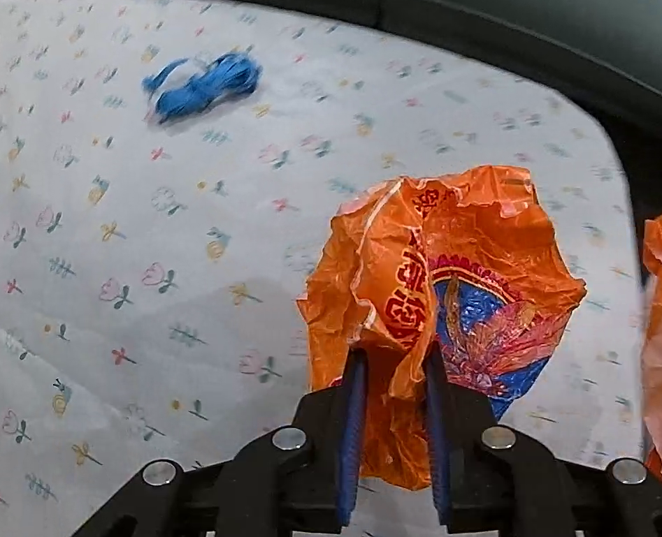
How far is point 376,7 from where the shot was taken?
0.655 meters

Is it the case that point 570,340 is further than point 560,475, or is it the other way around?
point 570,340

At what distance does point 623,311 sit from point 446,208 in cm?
22.6

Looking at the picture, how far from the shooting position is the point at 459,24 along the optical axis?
0.624 metres

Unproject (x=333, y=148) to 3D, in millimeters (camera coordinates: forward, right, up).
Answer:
(290, 1, 83)

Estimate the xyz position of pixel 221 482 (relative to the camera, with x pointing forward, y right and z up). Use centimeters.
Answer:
(6.8, -2.1, -3.8)

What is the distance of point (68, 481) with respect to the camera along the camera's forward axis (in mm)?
191

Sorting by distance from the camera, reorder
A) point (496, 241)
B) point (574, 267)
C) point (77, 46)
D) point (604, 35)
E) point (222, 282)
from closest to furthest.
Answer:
point (496, 241) < point (222, 282) < point (574, 267) < point (77, 46) < point (604, 35)

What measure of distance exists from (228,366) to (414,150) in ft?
0.634

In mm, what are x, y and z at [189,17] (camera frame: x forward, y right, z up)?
(329, -137, 223)

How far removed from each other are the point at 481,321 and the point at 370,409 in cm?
5.3

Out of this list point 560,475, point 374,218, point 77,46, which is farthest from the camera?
point 77,46

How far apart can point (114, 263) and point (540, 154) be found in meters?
0.324

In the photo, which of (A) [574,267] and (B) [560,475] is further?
(A) [574,267]

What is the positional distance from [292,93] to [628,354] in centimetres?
31.7

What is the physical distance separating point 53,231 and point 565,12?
30.24 inches

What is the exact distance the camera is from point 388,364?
11.1 centimetres

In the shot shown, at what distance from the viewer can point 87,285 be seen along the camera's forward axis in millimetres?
236

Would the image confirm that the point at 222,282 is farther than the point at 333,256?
Yes

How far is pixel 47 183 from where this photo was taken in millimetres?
257

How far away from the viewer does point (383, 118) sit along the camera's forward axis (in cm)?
30.5

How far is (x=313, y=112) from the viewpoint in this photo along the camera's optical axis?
0.985ft

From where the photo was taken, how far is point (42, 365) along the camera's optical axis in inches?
8.43
